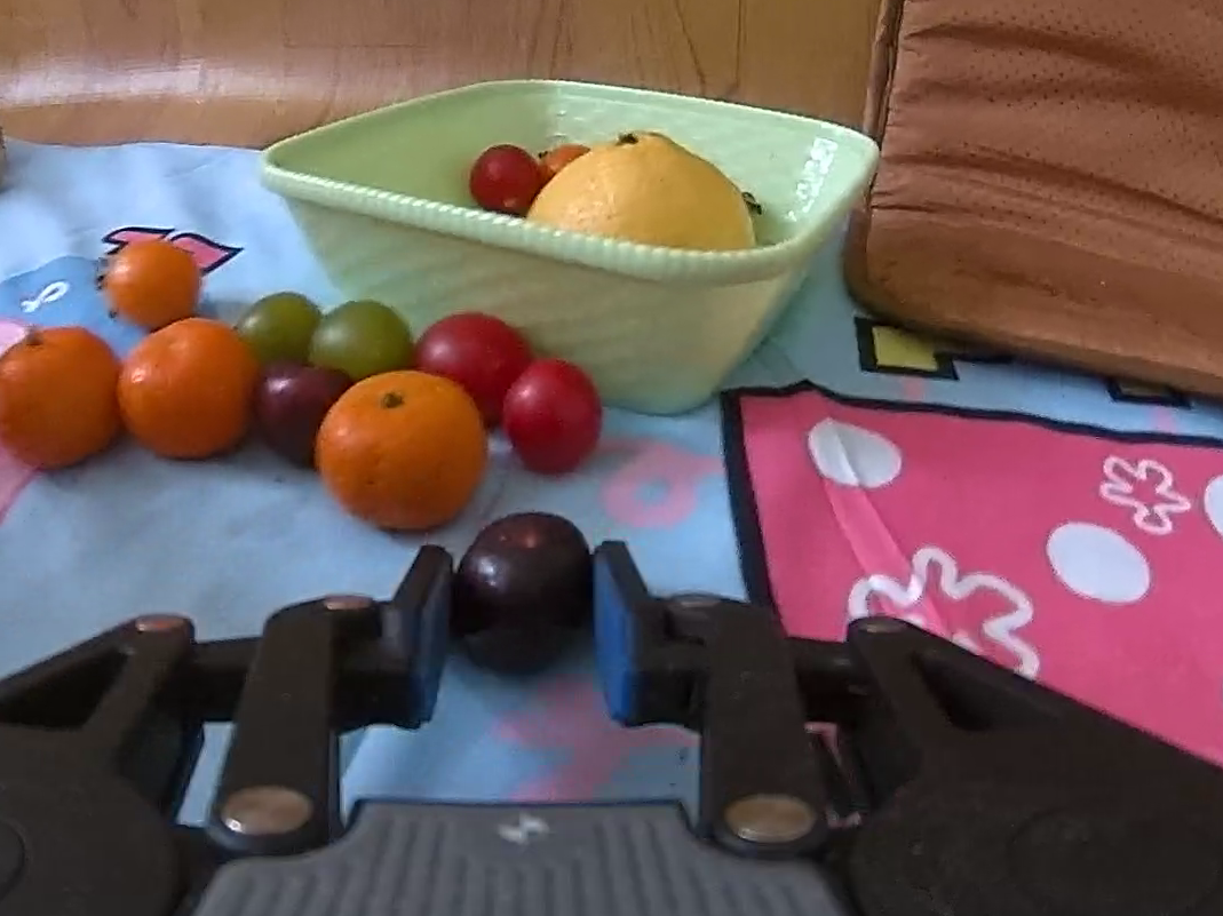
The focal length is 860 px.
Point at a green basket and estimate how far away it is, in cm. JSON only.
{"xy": [654, 325], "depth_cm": 20.8}
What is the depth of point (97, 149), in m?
0.485
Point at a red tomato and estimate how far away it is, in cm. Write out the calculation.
Position in the image: (553, 407)
Edge pixels: (516, 453), (590, 379)
Size in pixels = sqrt((590 - 516)**2 + (453 - 379)**2) = 105 px
Physical size ~ 2.5 cm
Depth = focal length * physical size / size in pixels = 860 * 2.5 / 105 = 20.5 cm
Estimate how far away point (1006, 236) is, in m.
0.331
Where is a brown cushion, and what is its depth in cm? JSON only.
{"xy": [1164, 87], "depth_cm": 31.0}
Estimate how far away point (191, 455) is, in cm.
21.3
